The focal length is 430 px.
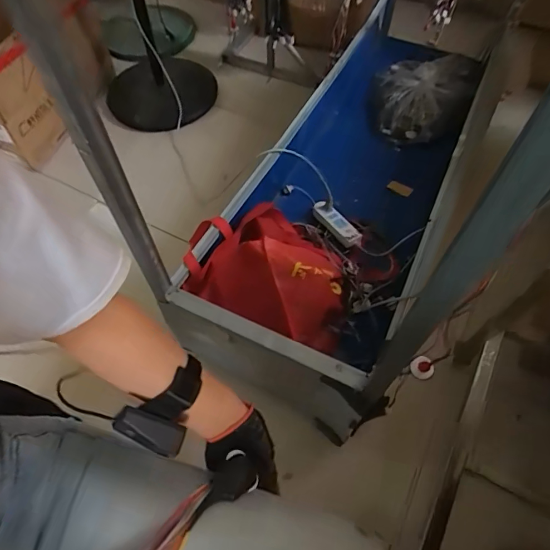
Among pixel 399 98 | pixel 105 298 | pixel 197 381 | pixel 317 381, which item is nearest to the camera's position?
pixel 105 298

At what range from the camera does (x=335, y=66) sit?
1.284m

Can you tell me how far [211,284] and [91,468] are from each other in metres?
0.619

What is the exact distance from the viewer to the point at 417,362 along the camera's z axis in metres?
0.667

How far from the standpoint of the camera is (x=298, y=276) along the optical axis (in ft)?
3.098

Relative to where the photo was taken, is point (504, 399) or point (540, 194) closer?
point (540, 194)

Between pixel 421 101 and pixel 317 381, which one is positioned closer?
pixel 317 381

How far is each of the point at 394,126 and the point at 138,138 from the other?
35.19 inches

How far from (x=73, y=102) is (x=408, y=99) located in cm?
131.1

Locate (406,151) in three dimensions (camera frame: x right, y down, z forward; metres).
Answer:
(0.456, -0.429, 1.489)

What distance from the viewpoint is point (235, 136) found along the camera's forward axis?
1728 mm

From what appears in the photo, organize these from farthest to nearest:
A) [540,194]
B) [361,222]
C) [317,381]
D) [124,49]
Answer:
[124,49] → [361,222] → [317,381] → [540,194]

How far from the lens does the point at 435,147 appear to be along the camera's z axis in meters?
1.452

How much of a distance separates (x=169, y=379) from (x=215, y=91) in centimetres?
156.3

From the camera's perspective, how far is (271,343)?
765 millimetres

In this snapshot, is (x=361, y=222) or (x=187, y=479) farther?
(x=361, y=222)

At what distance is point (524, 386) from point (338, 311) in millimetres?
510

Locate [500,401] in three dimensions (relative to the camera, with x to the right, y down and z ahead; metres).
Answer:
(0.577, 0.324, 1.095)

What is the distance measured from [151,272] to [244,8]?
170.5cm

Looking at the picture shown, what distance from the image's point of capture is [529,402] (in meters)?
1.052

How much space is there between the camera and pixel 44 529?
14.98 inches

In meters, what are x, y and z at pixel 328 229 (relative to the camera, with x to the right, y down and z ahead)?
(0.152, -0.130, 1.221)

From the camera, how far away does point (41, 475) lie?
0.407 m
